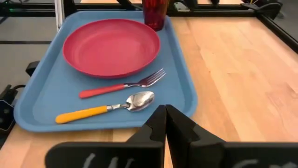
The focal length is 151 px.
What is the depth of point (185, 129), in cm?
6.8
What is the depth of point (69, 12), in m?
0.523
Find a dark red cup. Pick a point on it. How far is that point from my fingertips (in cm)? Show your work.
Where the fingertips would meet: at (164, 110), depth: about 10.9 cm
Dark red cup: at (154, 14), depth: about 45.5 cm
Ahead = object depth - fingertip depth = 45.5 - 10.9 = 34.6 cm
Right of the fingertips: about 0.4 cm
Down from the fingertips: about -23.0 cm
Distance = sqrt(ahead^2 + right^2 + down^2) = sqrt(34.6^2 + 0.4^2 + (-23.0)^2) = 41.5 cm
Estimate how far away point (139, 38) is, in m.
0.444
